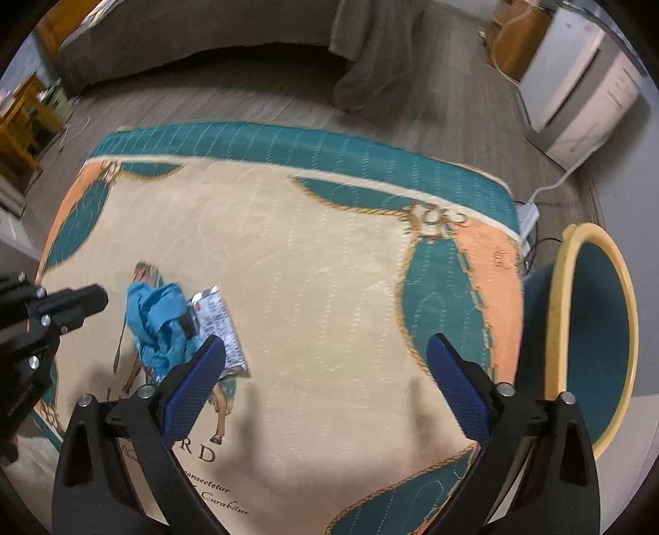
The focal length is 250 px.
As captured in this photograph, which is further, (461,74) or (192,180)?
(461,74)

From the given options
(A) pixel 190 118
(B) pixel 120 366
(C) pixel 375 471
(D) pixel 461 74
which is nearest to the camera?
(C) pixel 375 471

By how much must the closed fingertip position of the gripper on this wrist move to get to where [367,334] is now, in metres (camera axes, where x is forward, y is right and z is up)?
(0.024, 0.024, -0.004)

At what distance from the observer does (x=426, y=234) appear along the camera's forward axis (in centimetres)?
16.8

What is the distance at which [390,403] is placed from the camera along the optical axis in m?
0.14

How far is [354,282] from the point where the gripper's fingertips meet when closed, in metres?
0.05

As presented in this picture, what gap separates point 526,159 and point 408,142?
0.42 meters

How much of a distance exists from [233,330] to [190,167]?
147 millimetres

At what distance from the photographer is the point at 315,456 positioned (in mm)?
129

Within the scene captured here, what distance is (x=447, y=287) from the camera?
0.16 m

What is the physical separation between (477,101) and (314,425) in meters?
0.96

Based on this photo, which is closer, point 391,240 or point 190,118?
point 391,240

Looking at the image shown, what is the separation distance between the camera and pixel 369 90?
1.695ft

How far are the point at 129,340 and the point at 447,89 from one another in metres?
0.97

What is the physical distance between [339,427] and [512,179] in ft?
2.25

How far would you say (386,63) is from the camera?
0.47 metres

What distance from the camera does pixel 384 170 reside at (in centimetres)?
17.7

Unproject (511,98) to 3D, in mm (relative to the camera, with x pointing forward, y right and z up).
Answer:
(652, 775, 715)

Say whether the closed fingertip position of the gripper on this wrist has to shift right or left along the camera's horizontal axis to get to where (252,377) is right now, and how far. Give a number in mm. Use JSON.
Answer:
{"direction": "left", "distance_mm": 48}

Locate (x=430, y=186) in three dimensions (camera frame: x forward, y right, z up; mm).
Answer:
(175, 80, 64)

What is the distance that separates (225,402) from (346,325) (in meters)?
0.10

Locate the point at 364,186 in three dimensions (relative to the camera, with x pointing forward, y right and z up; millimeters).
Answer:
(177, 28, 61)

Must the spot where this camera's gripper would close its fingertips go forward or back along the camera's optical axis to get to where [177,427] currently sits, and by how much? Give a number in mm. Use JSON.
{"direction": "back", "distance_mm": 70}

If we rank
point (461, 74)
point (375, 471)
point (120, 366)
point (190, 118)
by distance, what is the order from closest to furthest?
point (375, 471)
point (120, 366)
point (190, 118)
point (461, 74)

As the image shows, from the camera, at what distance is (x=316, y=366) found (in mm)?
148

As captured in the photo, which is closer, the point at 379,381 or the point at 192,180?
the point at 379,381

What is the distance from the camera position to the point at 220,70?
23.83 inches
